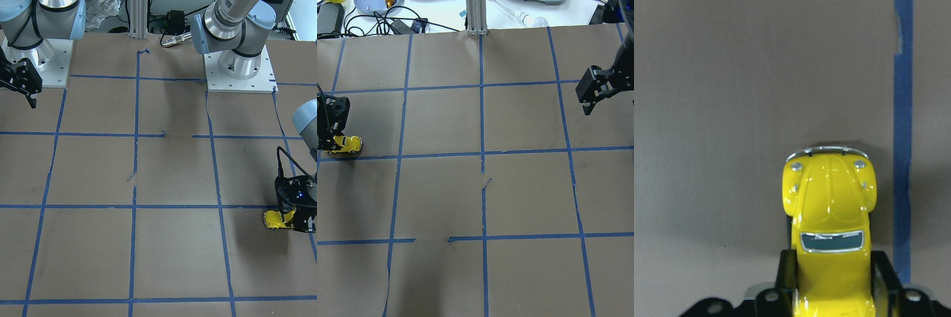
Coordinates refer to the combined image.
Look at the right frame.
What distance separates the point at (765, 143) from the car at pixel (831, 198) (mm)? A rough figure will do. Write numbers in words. forty-nine millimetres
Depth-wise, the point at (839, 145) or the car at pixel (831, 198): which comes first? the car at pixel (831, 198)
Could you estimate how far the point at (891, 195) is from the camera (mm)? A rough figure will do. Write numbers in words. one hundred seventy millimetres
